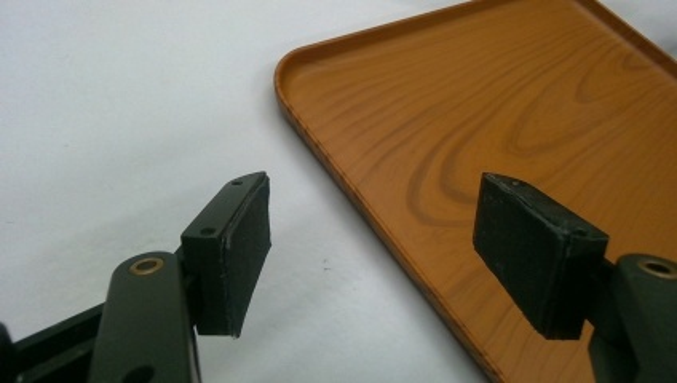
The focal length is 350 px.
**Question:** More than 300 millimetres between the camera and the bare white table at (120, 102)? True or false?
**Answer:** false

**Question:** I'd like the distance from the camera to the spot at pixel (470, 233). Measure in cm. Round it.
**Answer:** Roughly 19 centimetres from the viewpoint.

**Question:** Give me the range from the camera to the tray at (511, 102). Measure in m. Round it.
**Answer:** That's 0.25 metres.

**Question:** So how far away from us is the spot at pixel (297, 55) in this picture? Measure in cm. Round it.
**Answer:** Looks like 20 centimetres.

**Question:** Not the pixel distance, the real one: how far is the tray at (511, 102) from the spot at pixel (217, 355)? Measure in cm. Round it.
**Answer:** The distance is about 25 centimetres.

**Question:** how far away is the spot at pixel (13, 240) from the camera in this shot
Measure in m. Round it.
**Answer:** It's about 0.14 metres away.

